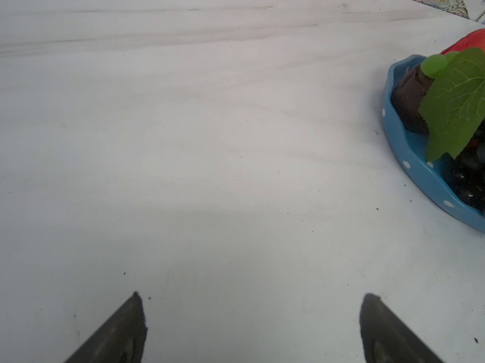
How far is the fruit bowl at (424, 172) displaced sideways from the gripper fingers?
Probably 13.8 centimetres to the right.

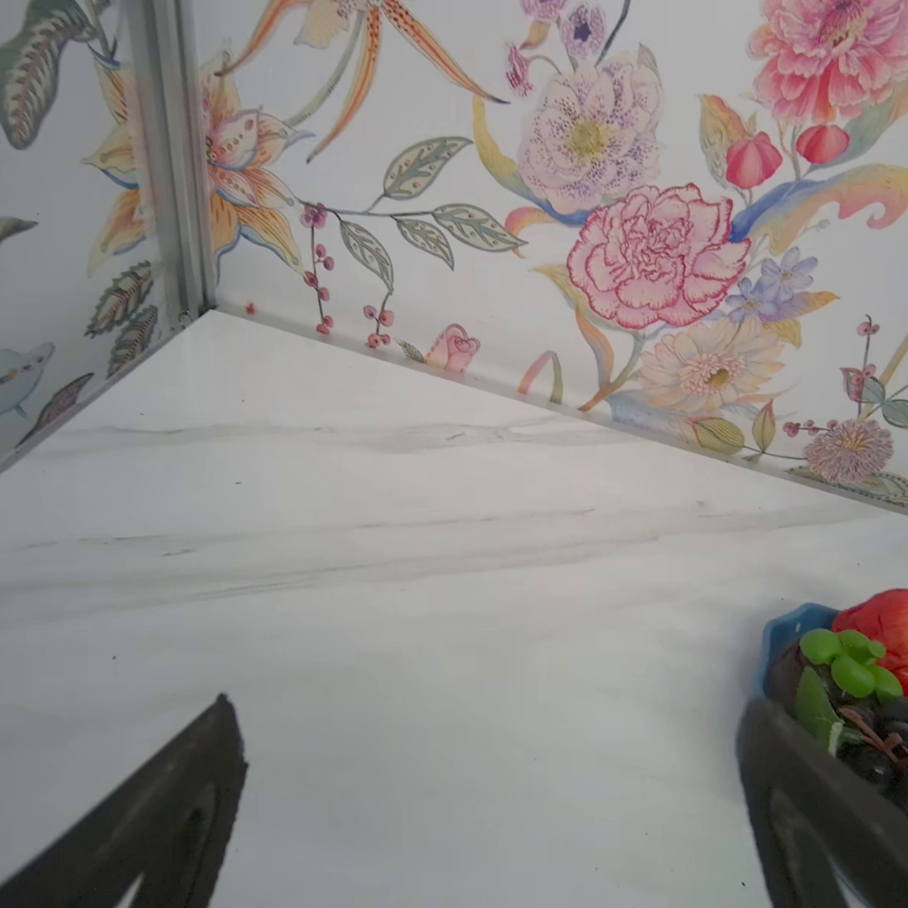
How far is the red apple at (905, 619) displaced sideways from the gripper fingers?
Probably 25.5 centimetres to the right.

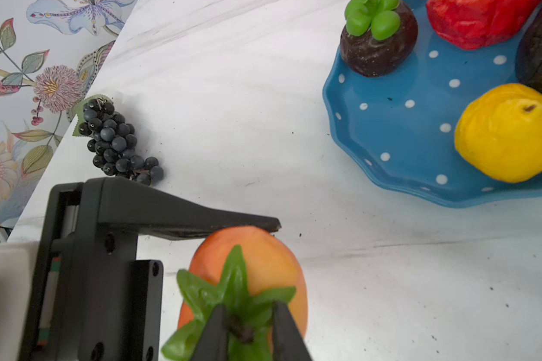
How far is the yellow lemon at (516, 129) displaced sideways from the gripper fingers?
Probably 15.2 centimetres to the right.

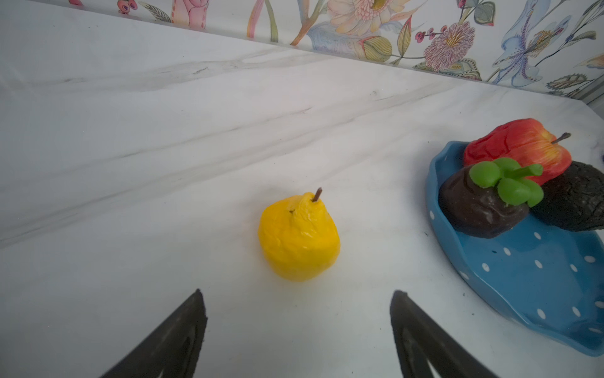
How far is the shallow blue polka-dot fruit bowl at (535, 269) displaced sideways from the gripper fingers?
Probably 21.9 centimetres to the right.

